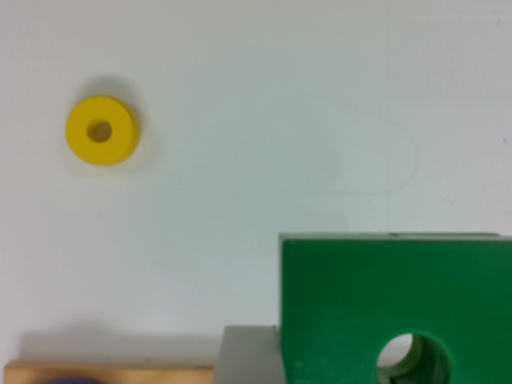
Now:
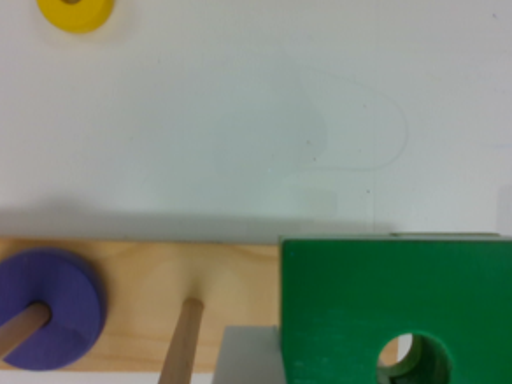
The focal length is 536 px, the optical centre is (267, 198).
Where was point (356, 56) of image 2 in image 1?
[373, 182]
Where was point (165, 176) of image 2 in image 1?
[187, 299]
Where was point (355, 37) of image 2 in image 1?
[371, 164]
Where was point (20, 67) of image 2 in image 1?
[49, 197]
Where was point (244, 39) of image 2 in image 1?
[264, 167]
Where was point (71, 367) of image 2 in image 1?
out of view
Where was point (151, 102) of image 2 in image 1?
[174, 228]
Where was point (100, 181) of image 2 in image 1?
[124, 305]
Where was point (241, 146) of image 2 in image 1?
[261, 269]
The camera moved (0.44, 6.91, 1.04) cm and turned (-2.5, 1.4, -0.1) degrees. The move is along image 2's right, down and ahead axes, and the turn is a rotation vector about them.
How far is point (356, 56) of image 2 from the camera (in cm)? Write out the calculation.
Same point in image 1: (373, 182)
Lens distortion: small
Corrected for the turn = (373, 182) rotated by (2.5, -1.4, 0.1) degrees = (360, 159)
Shift in y = 159 − 56 = 103 px
Pixels from centre = 159 − 198 = -39 px
Depth = (focal length × move down − pixels from centre × move ahead) ÷ shift = (536 × 6.91 − (-39) × 1.04) ÷ 103 = (3703.76 − (-40.56)) ÷ 103 = 3744.32 ÷ 103 = 36.4 cm
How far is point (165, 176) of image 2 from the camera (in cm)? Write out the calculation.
Same point in image 1: (187, 299)
Lens distortion: small
Corrected for the turn = (187, 299) rotated by (2.5, -1.4, 0.1) degrees = (174, 275)
Shift in y = 275 − 176 = 99 px
Pixels from centre = 275 − 198 = 77 px
Depth = (focal length × move down − pixels from centre × move ahead) ÷ shift = (536 × 6.91 − 77 × 1.04) ÷ 99 = (3703.76 − 80.08) ÷ 99 = 3623.68 ÷ 99 = 36.6 cm
